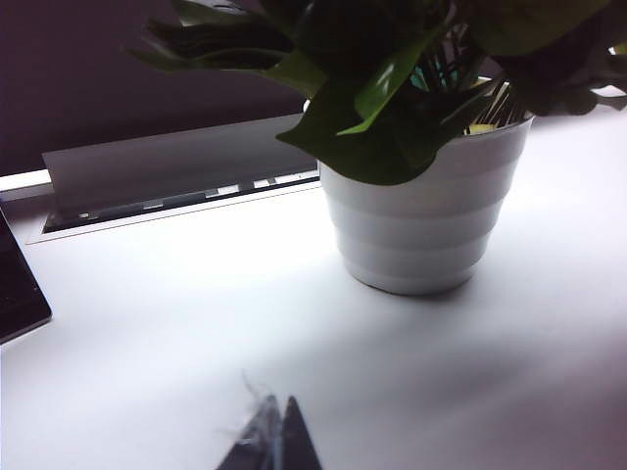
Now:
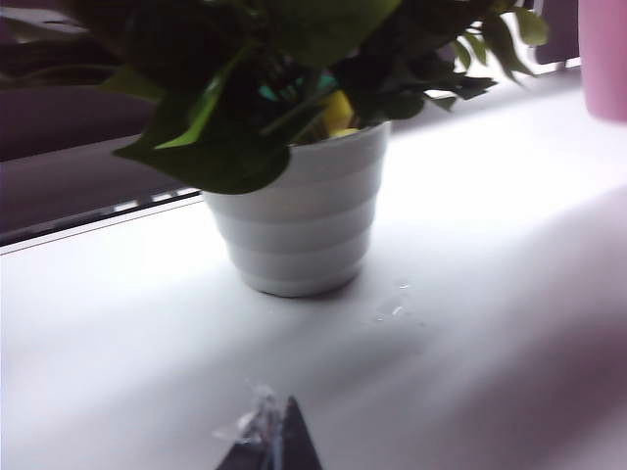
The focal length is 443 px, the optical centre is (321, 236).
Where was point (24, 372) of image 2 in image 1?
[147, 338]
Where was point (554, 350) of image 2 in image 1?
out of view
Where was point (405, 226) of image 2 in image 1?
[517, 233]
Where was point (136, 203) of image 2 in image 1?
[239, 187]
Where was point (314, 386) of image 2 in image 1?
[430, 389]
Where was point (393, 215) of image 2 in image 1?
[503, 220]
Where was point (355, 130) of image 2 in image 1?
[492, 127]
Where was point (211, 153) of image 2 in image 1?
[366, 142]
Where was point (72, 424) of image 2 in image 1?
[193, 393]
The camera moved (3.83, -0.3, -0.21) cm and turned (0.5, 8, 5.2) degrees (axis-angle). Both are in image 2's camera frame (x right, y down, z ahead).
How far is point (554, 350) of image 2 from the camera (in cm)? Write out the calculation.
Same point in image 1: out of view, so can't triangulate
Depth: about 28.3 cm
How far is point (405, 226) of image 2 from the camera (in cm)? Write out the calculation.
Same point in image 1: (517, 233)
Lens distortion: small
With the camera's turn undone = (517, 233) rotated by (-0.5, -8, -5.2) degrees = (446, 223)
Parallax in x = 446 - 405 = 41 px
Pixels from centre = 446 - 321 = 125 px
Depth = (focal length * move right - pixels from centre * move ahead) / parallax = (443 * 3.83 - 125 * (-0.21)) / 41 = (1696.69 - (-26.25)) / 41 = 1722.94 / 41 = 42.0 cm
